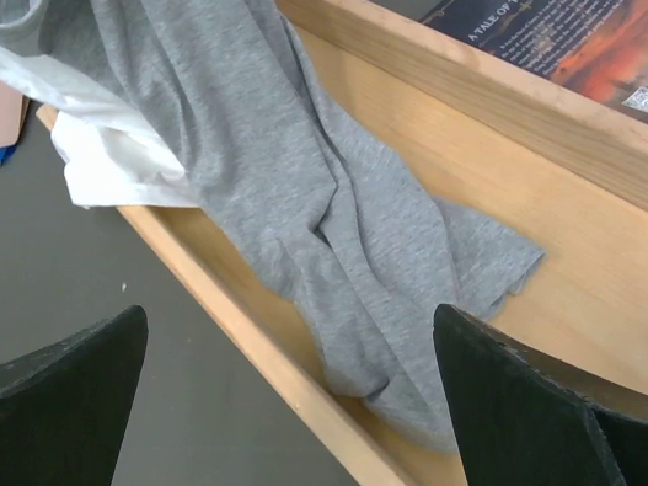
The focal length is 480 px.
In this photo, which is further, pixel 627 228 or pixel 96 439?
pixel 627 228

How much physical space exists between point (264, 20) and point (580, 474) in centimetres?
28.5

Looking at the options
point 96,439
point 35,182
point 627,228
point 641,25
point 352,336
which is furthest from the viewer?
point 35,182

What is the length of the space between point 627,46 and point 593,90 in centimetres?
4.3

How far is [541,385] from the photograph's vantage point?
0.087m

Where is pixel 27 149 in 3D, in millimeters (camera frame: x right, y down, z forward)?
(-300, -95, 471)

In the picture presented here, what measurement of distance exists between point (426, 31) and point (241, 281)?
8.36 inches

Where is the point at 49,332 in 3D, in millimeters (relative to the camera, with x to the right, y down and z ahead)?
(-218, 71, 369)

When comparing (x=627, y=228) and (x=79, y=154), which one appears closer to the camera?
(x=627, y=228)

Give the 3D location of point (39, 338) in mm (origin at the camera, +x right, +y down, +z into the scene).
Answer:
(-226, 76, 369)

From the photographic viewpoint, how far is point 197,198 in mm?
319

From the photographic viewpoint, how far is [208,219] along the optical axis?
35.9 centimetres

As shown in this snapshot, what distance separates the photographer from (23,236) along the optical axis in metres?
0.421

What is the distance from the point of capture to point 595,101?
27.7cm

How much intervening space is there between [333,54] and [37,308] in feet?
1.063

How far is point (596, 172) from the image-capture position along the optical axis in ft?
0.968

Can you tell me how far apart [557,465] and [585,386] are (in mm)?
15

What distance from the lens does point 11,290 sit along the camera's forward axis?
398 mm

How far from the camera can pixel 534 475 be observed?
89 millimetres

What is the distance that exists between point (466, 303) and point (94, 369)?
0.215 meters

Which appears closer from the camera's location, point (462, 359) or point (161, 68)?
point (462, 359)

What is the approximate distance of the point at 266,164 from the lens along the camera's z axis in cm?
31.5

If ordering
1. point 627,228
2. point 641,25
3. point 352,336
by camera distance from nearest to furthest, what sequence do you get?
point 352,336 < point 627,228 < point 641,25
